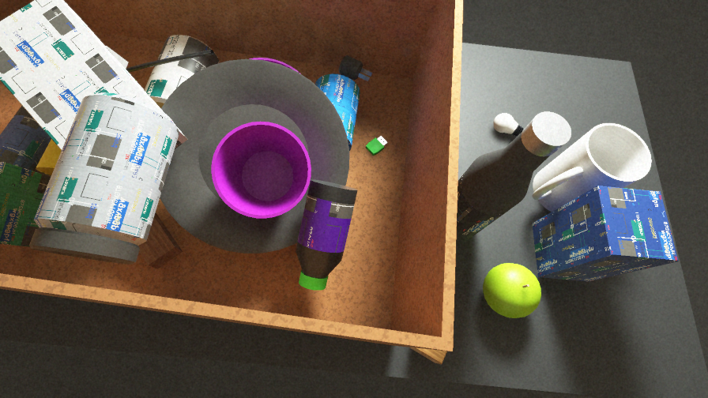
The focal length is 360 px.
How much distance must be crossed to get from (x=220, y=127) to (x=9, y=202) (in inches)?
9.48

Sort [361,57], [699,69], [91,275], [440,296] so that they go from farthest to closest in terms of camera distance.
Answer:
[699,69] → [361,57] → [91,275] → [440,296]

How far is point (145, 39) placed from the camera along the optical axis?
0.56 m

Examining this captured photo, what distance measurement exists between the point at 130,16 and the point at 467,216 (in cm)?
55.0

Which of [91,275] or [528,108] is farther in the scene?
[528,108]

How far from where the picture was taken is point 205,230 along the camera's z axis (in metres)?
0.39

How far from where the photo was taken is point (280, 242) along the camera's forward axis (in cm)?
40.5

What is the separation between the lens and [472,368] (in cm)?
42.1

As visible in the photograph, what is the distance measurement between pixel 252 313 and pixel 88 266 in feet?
1.10

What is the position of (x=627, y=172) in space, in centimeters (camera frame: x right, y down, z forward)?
(33.0, -3.2, 43.4)

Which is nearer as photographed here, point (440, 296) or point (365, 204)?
point (440, 296)

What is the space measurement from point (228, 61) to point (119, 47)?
29.3cm

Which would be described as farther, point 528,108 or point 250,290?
point 528,108

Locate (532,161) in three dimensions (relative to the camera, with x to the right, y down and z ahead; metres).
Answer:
(0.145, -0.030, 0.291)

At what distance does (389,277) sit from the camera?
45.1cm

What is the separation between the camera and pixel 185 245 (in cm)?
45.1

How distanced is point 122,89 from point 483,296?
1.508ft

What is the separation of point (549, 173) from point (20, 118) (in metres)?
0.68

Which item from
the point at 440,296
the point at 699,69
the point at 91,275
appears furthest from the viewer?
the point at 699,69

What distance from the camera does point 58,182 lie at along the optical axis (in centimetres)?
25.1

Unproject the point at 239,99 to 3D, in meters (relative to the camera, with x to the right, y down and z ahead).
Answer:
(-0.130, -0.112, 0.405)

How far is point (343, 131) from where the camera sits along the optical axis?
41.2cm

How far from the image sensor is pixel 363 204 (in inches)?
19.07
